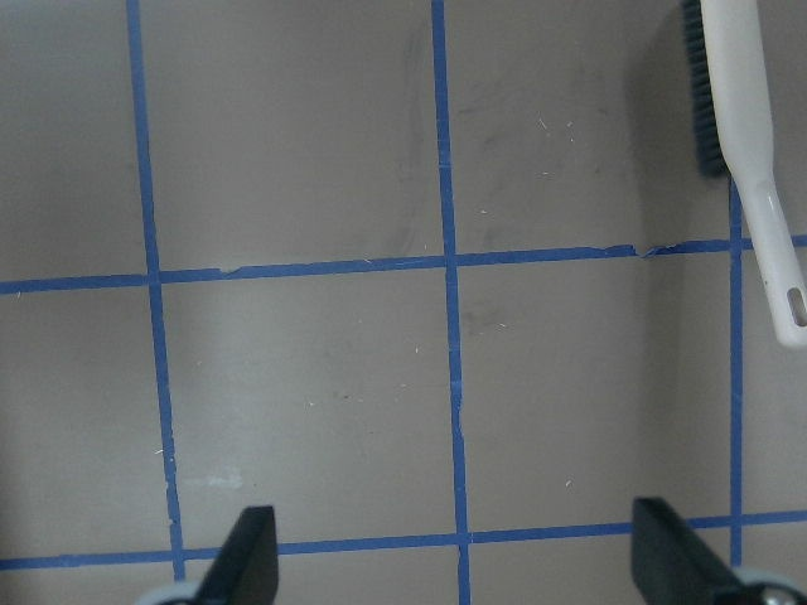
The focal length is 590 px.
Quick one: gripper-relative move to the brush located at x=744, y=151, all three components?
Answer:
Along the gripper's own axes, the brush located at x=744, y=151 is offset from the fingertips by 23.2 centimetres to the right, 14.1 centimetres up and 28.3 centimetres forward.
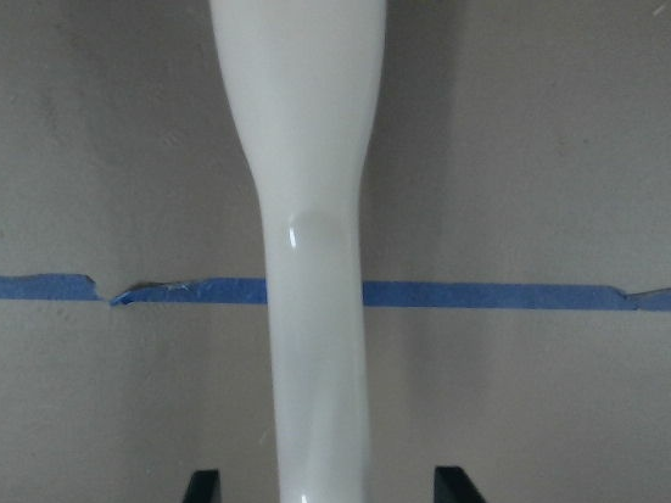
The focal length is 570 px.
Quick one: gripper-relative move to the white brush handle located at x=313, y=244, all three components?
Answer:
Along the gripper's own axes, the white brush handle located at x=313, y=244 is offset from the fingertips by 0.5 centimetres to the left, 7.2 centimetres up and 1.9 centimetres back.
